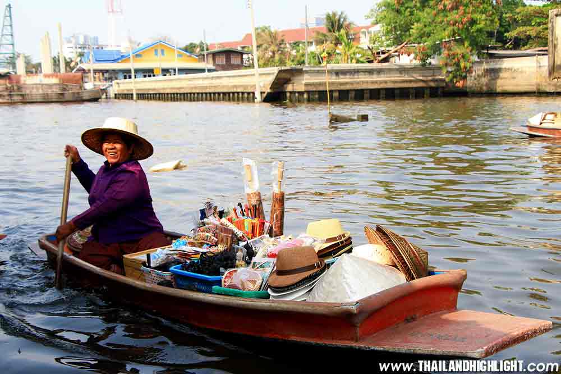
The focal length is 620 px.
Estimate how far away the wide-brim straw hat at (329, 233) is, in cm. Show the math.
Edge pixels: (307, 235), (340, 222)
True size ≈ 28.2 cm
Size in pixels = √((340 - 307)² + (235 - 222)²) = 35 px
Distance from the camera = focal length · true size / size in pixels = 620 · 28.2 / 35 = 499.5 cm
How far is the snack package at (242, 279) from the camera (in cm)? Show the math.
Edge pixels: (223, 276), (262, 282)
True size ≈ 28.0 cm
Size in pixels = √((262 - 223)² + (282 - 276)²) = 39 px
Distance from the camera = focal length · true size / size in pixels = 620 · 28.0 / 39 = 445.1 cm
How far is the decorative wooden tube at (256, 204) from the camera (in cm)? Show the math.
Edge pixels: (255, 191), (260, 219)
True size ≈ 28.0 cm
Size in pixels = √((260 - 255)² + (219 - 191)²) = 28 px
Distance from the camera = focal length · true size / size in pixels = 620 · 28.0 / 28 = 620.0 cm
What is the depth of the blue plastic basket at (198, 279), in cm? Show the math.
Edge pixels: (169, 271), (221, 285)
True size ≈ 39.8 cm
Size in pixels = √((221 - 169)² + (285 - 271)²) = 54 px
Distance from the camera = focal length · true size / size in pixels = 620 · 39.8 / 54 = 457.0 cm
